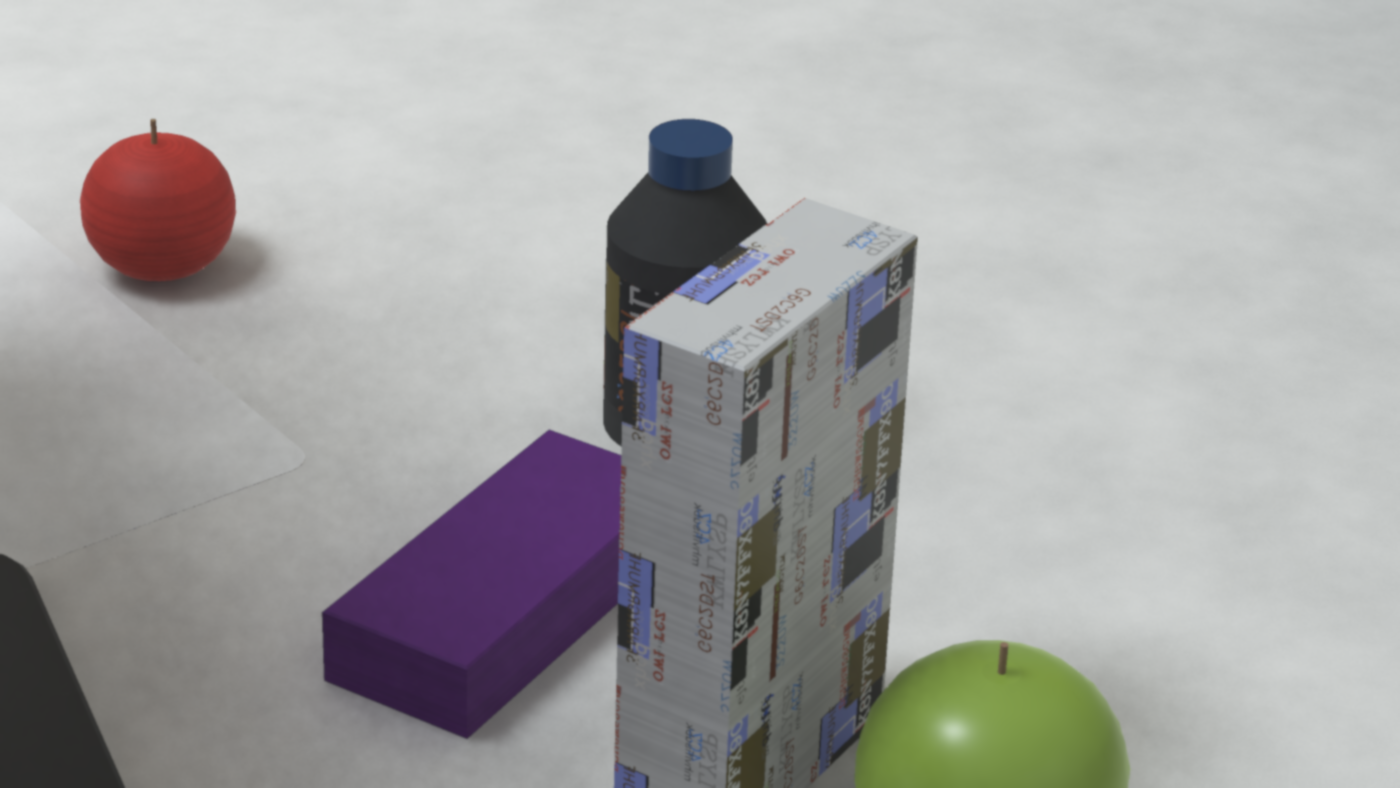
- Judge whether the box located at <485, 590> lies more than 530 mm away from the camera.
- Yes
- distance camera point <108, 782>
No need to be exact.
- 1053 mm
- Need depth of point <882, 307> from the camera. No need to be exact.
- 1012 mm
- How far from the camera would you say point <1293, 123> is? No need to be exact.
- 1488 mm
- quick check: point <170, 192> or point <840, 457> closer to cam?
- Point <840, 457>
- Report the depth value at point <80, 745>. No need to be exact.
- 1069 mm
